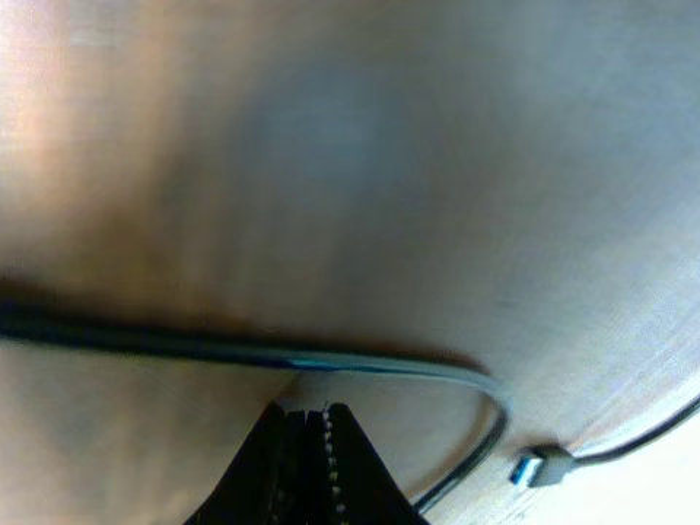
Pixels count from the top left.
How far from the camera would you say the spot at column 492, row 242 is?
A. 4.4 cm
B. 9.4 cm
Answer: B.
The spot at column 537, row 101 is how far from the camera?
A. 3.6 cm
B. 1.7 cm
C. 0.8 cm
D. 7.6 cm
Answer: D.
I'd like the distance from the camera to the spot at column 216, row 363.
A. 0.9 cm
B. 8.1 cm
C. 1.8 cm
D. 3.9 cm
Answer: B.
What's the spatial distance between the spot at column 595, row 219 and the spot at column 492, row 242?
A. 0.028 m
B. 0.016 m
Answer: A.
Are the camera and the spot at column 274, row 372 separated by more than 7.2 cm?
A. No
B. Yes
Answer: B.
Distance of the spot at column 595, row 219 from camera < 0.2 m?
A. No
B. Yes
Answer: B.
